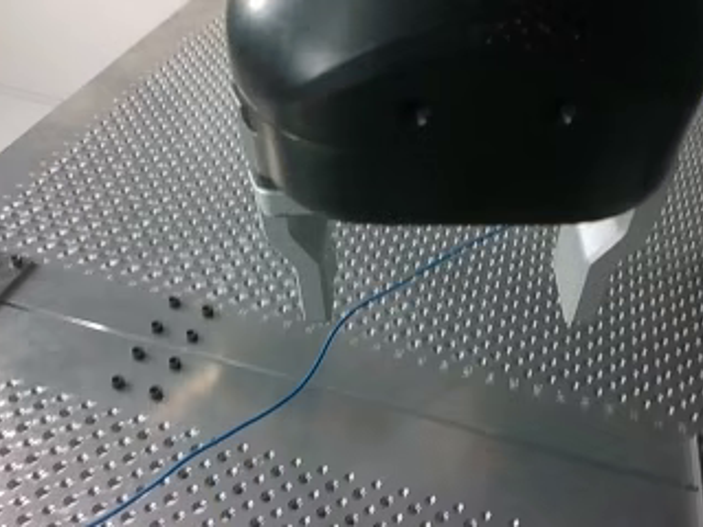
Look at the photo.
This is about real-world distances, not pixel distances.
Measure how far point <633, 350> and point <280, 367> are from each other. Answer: around 315 mm
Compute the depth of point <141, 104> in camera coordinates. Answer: around 810 mm
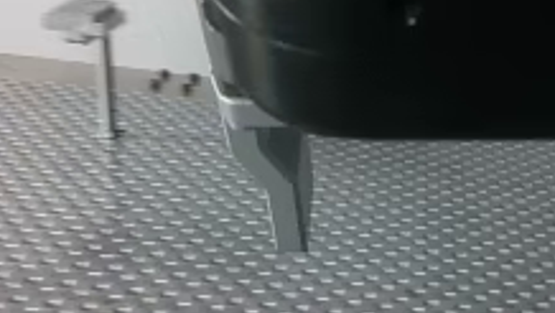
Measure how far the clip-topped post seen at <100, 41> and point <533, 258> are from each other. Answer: around 368 mm
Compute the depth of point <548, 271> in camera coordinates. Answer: around 508 mm
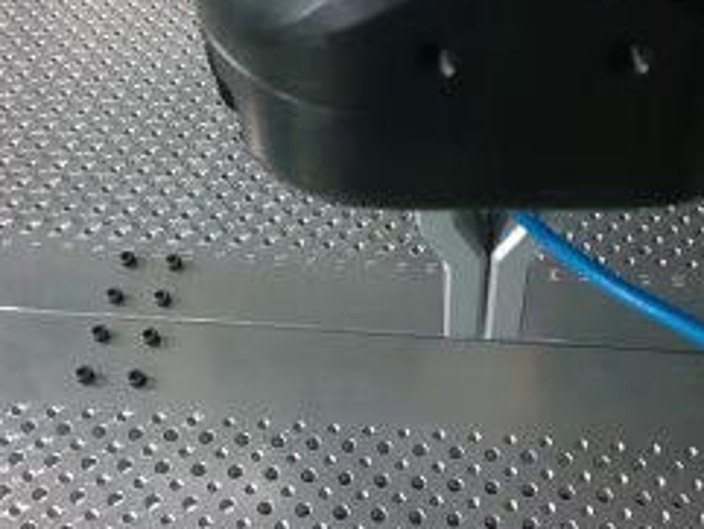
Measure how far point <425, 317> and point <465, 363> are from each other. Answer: around 42 mm
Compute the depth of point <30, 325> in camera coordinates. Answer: around 558 mm
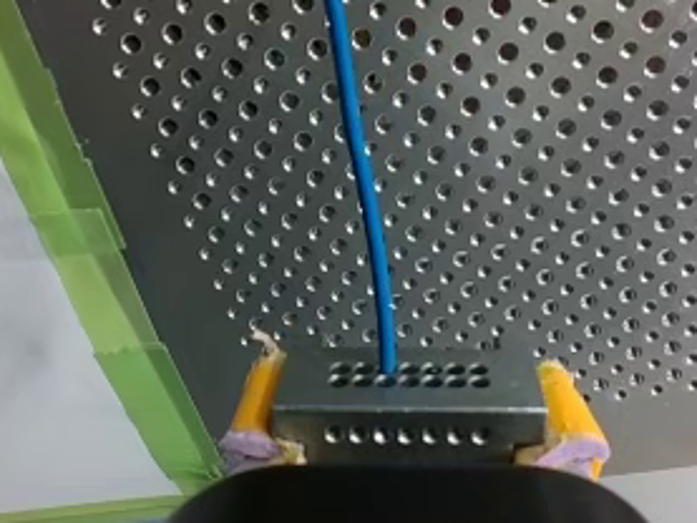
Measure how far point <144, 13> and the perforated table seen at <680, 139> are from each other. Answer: around 244 mm
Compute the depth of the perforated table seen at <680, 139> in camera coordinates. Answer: around 338 mm
